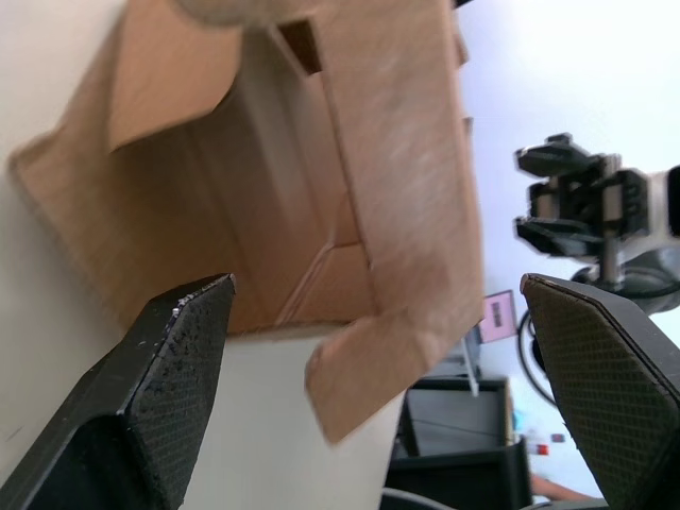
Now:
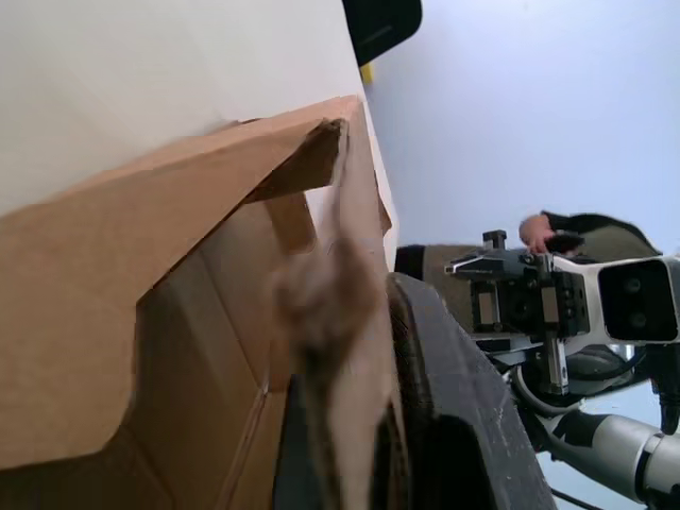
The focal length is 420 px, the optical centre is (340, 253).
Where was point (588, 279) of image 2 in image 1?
[653, 183]
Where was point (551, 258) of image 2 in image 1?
[617, 160]
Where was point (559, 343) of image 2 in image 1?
[618, 242]
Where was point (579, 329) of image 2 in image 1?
[641, 227]
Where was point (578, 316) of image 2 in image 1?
[642, 213]
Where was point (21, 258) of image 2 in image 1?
out of view
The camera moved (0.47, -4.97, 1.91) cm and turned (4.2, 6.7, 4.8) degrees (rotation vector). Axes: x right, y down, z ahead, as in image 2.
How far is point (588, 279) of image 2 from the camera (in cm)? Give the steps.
Same point in image 1: (653, 183)
Lens distortion: small
Corrected for the turn = (653, 183) rotated by (-4.2, -6.7, -4.8) degrees = (575, 197)
Shift in y = 197 - 279 = -82 px
Pixels from centre = 197 - 253 = -56 px
Depth = (focal length · move down - pixels from centre · move ahead) / shift = (420 · (-4.97) - (-56) · 1.91) / (-82) = (-2087.4 - (-106.96)) / (-82) = -1980.44 / (-82) = 24.2 cm
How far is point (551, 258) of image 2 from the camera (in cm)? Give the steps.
Same point in image 1: (617, 160)
Lens distortion: small
Corrected for the turn = (617, 160) rotated by (-4.2, -6.7, -4.8) degrees = (541, 178)
Shift in y = 178 - 258 = -80 px
Pixels from centre = 178 - 253 = -75 px
Depth = (focal length · move down - pixels from centre · move ahead) / shift = (420 · (-4.97) - (-75) · 1.91) / (-80) = (-2087.4 - (-143.25)) / (-80) = -1944.15 / (-80) = 24.3 cm
